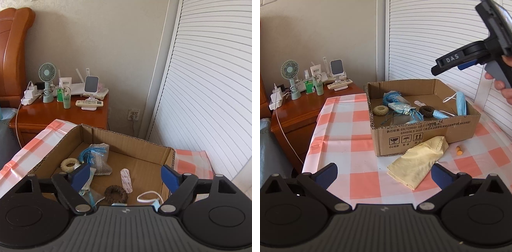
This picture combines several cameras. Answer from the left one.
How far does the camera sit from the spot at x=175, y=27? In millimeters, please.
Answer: 668 millimeters
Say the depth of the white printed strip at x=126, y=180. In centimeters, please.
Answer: 31.1 centimeters
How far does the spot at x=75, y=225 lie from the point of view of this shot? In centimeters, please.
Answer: 4.4 centimeters
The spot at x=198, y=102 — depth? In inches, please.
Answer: 20.5 inches
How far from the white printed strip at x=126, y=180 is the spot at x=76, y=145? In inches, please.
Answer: 6.5 inches
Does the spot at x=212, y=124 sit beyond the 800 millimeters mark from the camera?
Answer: no
